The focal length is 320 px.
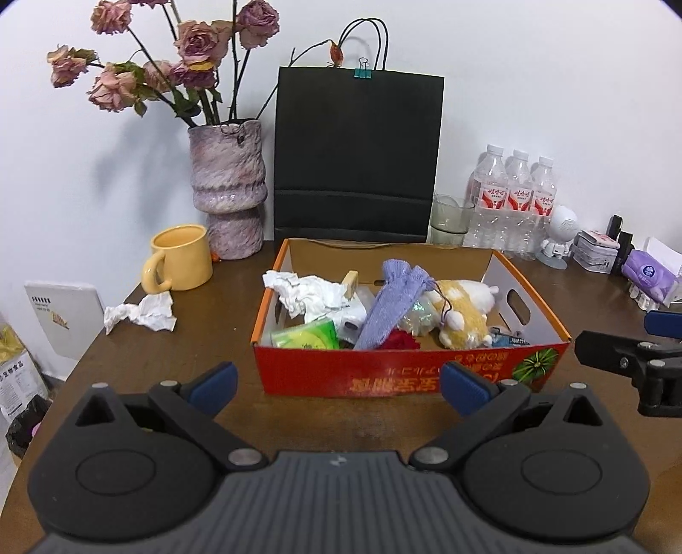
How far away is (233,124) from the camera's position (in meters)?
0.422

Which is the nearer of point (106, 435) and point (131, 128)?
point (106, 435)

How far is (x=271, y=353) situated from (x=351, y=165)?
32.4 cm

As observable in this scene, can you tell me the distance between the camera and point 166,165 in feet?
1.847

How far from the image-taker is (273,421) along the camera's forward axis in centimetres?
27.9

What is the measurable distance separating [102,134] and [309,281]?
24.49 inches

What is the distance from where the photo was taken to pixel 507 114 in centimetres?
50.0

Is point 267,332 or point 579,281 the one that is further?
point 579,281

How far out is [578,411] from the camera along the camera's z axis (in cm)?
7.4

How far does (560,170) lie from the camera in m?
0.548

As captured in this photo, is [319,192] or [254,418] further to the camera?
[319,192]

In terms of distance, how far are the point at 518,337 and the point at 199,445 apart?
0.414 metres

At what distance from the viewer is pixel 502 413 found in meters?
0.075

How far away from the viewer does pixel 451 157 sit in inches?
21.92

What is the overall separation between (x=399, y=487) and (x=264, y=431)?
253 mm

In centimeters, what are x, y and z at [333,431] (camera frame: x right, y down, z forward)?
(-0.5, 13.4, 27.3)

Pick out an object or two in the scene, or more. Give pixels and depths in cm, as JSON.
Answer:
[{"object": "green packet", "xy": [306, 338], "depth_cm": 31.4}, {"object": "purple knit pouch", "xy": [390, 305], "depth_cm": 29.2}, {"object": "desk", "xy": [192, 354], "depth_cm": 34.7}, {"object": "orange cardboard box", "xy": [408, 377], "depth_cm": 28.6}, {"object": "plush toy", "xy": [462, 311], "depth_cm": 34.5}, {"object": "yellow mug", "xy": [179, 258], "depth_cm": 43.2}]

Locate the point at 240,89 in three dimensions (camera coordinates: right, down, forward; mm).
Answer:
(-182, -362, 488)
